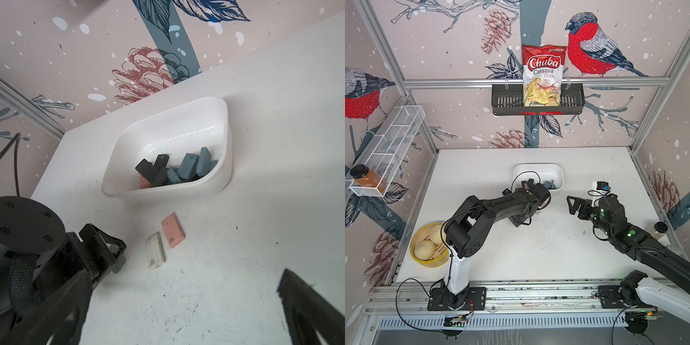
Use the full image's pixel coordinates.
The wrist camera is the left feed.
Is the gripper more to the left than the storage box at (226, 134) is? Yes.
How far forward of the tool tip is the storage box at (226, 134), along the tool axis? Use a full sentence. The approach-axis offset between the TCP and the storage box at (226, 134) is 20.2 centimetres.
